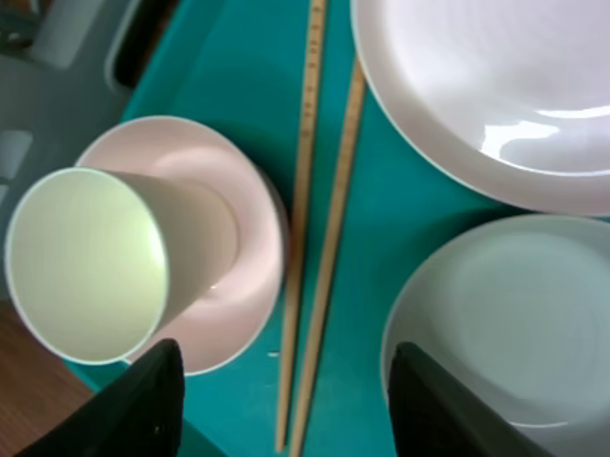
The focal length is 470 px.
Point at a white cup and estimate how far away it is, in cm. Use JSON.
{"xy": [121, 246], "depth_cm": 18.7}
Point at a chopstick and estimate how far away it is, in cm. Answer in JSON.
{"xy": [357, 83], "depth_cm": 22.5}
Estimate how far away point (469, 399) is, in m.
0.070
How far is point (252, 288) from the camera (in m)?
0.247
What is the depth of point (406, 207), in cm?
22.6
